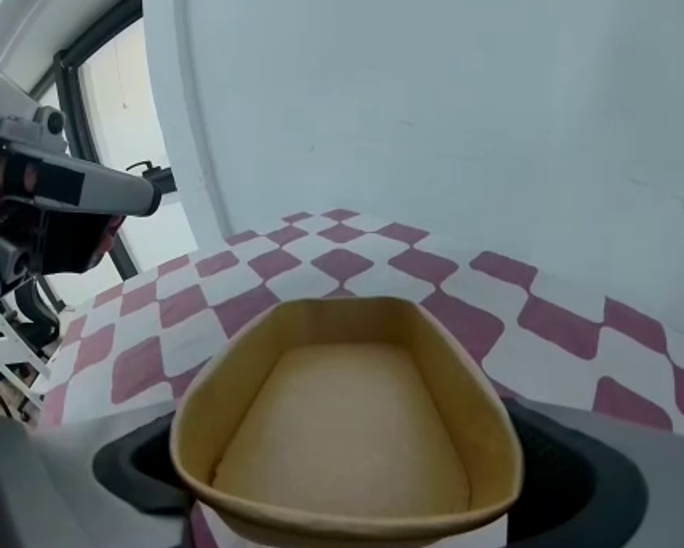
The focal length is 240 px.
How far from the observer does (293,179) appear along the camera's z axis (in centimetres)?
60.8

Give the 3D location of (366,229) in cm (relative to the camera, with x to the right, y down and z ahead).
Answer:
(4.5, -8.2, 43.4)

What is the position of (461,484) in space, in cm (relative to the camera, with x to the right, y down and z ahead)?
(4.7, 8.5, 7.1)

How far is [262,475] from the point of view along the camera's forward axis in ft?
0.27

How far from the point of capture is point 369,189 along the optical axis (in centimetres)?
59.6

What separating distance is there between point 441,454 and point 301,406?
0.07m

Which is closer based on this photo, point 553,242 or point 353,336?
point 353,336

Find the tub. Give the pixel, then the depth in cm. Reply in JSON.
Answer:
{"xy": [347, 424], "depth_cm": 10.4}

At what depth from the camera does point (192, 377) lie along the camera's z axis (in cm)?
19.1

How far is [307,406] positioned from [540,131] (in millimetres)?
736

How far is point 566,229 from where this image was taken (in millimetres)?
450

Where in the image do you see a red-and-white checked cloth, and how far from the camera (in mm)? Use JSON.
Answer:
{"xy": [325, 264], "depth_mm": 339}

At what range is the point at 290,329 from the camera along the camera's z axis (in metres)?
0.14

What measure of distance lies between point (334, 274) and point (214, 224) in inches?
20.49

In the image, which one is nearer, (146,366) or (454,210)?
(146,366)

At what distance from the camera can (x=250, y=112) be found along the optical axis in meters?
0.53

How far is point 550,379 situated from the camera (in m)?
0.14

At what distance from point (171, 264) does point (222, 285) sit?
18.7 cm

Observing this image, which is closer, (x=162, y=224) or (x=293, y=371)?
(x=293, y=371)
